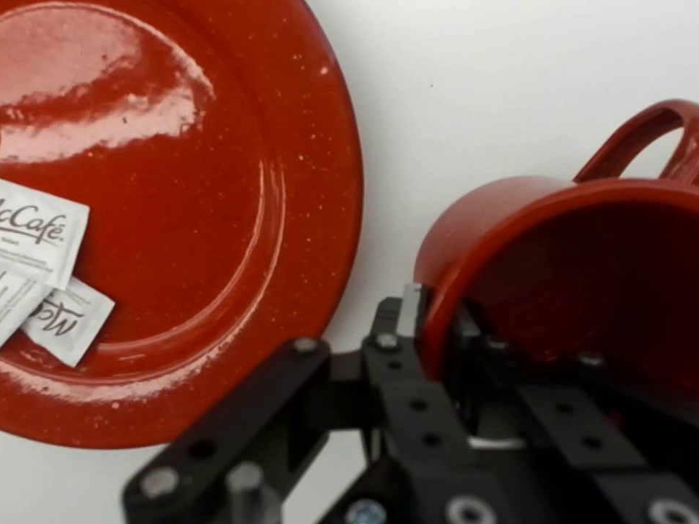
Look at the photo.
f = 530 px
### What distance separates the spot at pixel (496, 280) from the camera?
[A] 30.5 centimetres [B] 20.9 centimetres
B

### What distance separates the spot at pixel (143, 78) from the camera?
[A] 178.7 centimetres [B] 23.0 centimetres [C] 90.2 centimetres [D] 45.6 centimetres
B

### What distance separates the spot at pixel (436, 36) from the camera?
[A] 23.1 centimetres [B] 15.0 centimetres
A

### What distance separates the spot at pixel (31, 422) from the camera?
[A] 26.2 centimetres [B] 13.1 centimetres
A

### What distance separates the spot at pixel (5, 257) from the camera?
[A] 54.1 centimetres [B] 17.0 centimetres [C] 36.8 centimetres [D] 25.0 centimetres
D

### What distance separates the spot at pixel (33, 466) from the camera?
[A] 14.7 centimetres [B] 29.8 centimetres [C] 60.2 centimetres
B

